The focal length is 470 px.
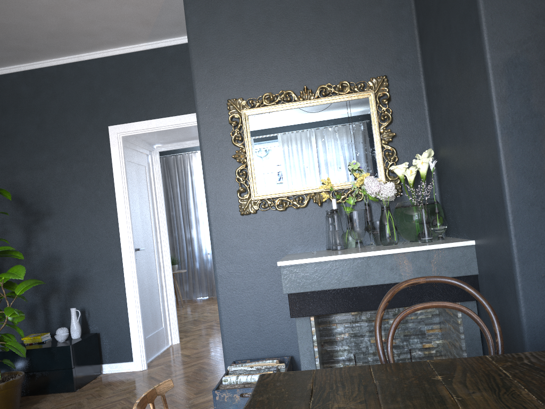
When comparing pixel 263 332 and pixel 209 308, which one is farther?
pixel 209 308

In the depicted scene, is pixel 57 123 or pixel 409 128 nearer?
pixel 409 128

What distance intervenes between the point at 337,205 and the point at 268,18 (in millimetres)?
1316

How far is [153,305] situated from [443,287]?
10.9 feet

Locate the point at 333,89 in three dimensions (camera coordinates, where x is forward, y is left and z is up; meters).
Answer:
(3.02, -0.39, 0.78)

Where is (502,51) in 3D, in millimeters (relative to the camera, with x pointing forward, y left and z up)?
(1879, -917, 637)

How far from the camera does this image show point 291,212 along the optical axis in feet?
10.1

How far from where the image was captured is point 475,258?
7.71 ft

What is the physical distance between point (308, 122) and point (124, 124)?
2107 mm

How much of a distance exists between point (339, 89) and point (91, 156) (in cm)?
260

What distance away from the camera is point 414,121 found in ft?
9.80

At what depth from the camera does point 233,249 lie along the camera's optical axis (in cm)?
312

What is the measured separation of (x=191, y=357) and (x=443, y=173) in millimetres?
3010

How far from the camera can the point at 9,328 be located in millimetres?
4529

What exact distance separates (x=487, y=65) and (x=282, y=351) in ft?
6.75

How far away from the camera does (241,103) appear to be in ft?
10.2

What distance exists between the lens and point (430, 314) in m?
2.91

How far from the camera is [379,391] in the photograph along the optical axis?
114 centimetres

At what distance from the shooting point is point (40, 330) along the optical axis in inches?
177

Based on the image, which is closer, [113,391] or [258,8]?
[258,8]

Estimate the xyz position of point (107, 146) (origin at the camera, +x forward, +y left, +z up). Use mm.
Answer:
(4443, 1551, 615)

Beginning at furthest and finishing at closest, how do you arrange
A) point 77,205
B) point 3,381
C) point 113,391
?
point 77,205
point 113,391
point 3,381

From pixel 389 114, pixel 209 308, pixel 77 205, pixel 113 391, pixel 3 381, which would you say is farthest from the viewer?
pixel 209 308
